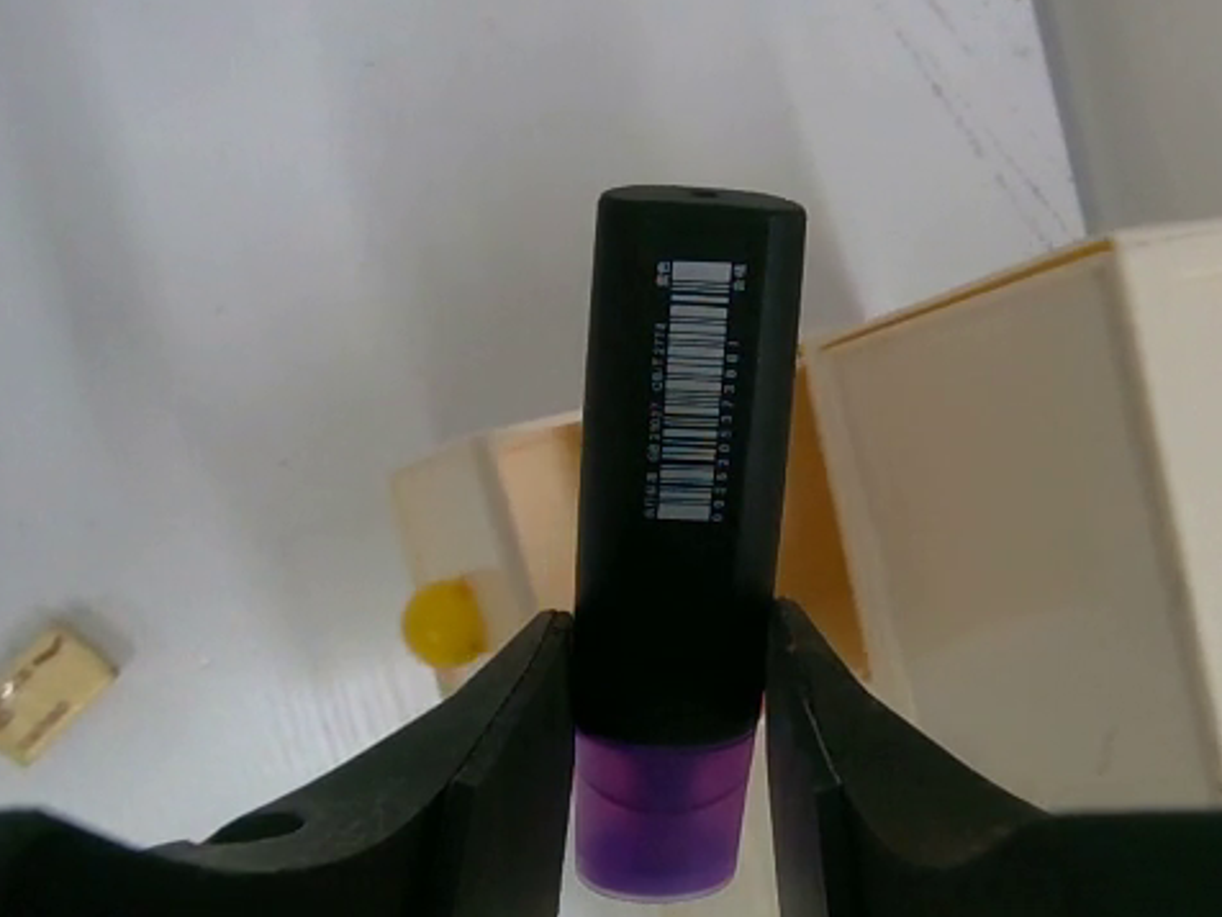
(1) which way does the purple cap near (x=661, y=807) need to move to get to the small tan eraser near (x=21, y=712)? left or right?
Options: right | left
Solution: left
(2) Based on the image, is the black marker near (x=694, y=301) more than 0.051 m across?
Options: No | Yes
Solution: No
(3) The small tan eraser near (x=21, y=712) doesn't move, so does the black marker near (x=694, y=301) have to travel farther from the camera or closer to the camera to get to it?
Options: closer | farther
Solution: farther
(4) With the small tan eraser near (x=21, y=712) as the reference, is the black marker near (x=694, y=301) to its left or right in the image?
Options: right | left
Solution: right
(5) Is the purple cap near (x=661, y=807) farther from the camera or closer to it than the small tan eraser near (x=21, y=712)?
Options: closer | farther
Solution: closer
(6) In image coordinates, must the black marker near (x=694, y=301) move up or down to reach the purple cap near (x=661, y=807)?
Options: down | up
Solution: down
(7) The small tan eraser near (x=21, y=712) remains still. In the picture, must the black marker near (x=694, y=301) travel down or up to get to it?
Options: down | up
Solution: down
